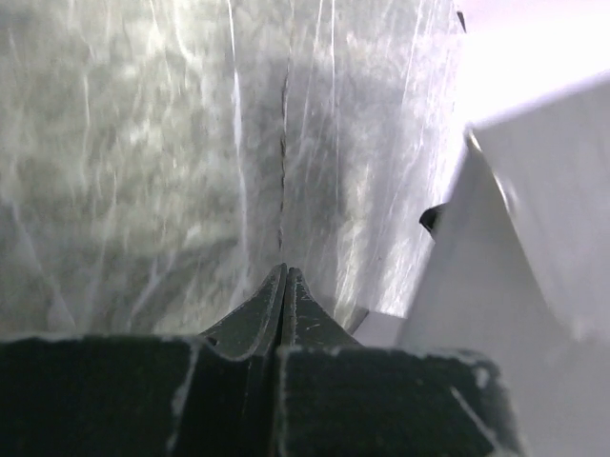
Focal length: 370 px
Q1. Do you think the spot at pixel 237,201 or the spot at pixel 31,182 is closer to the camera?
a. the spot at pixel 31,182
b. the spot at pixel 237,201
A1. a

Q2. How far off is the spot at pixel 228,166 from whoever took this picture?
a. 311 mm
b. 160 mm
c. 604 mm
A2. b

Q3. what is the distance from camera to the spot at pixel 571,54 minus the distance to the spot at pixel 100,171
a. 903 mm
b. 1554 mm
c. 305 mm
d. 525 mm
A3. d

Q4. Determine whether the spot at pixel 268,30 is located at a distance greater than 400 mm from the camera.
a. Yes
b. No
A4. b

